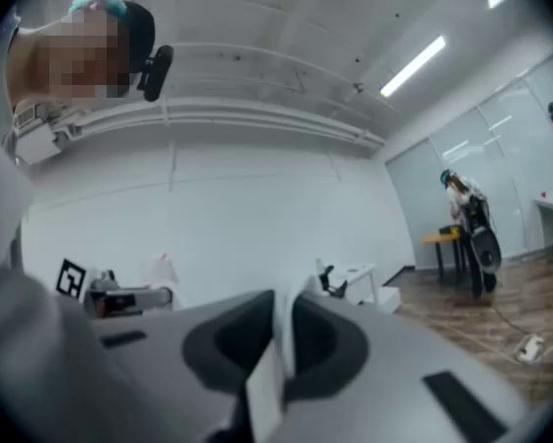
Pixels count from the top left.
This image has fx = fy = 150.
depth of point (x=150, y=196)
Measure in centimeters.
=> 137.1
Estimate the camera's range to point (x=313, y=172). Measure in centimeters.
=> 224.7
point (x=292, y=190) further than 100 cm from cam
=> yes
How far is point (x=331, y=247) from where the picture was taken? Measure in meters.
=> 2.005
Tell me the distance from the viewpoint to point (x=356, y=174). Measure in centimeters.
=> 265.7
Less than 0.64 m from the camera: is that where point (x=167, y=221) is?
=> no
